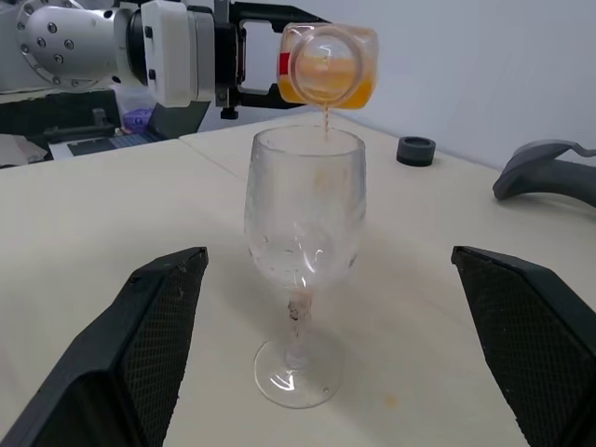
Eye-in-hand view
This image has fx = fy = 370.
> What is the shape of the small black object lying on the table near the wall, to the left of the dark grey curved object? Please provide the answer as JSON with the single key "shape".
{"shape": "cylindrical"}
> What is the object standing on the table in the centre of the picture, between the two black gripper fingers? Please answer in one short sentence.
It is a clear, stemmed drinking glass.
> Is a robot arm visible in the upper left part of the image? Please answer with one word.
Yes
> The point at [275, 310] to the point at [334, 67], how far in centimetres? No need to be exact.
21 cm
